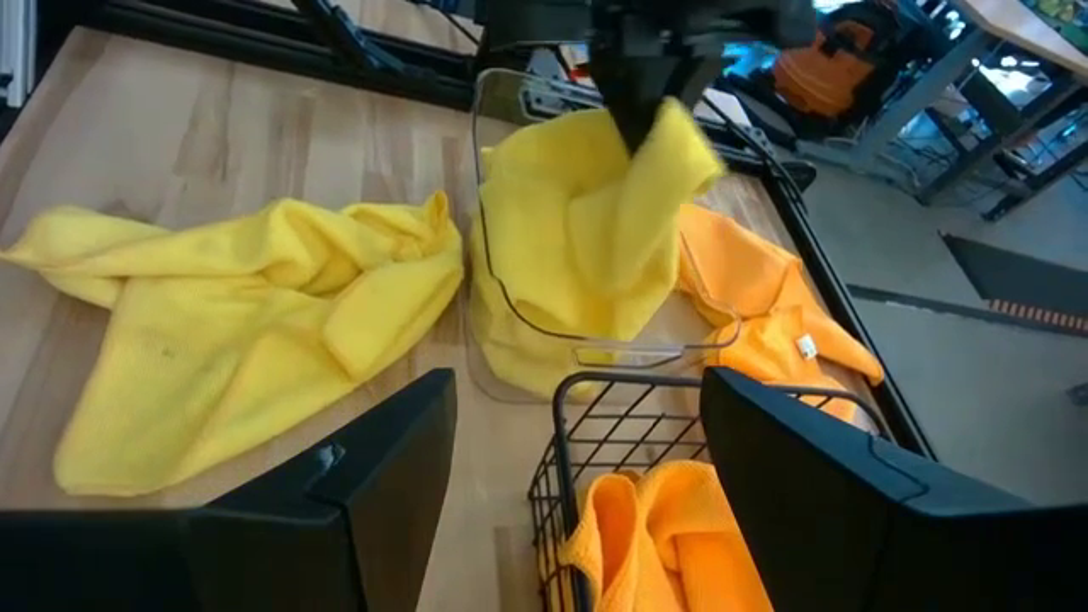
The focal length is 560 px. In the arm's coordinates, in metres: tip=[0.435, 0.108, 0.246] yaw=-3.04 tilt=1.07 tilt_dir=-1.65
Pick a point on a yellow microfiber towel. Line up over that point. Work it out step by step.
Yellow microfiber towel: at (589, 221)
Going straight down, the gripper lands: below the picture
Offset right in the picture ≈ 0.057 m
Offset up in the picture ≈ 0.189 m
Picture right, in the arm's axes = (cos(yaw), sin(yaw)) = (cos(-3.04), sin(-3.04)) = (-0.995, -0.101)
Picture up, in the arm's axes = (-sin(yaw), cos(yaw)) = (0.101, -0.995)
Move = offset right × picture right + offset up × picture up = 0.057 × (-0.995, -0.101) + 0.189 × (0.101, -0.995) = (-0.038, -0.194) m
Goal = tip + move = (0.435, 0.108) + (-0.038, -0.194) = (0.397, -0.086) m
Length of the move = √((-0.038)² + (-0.194)²) = 0.198 m
Lined up to begin with (within 0.02 m)? 0.198 ≥ 0.02, so no
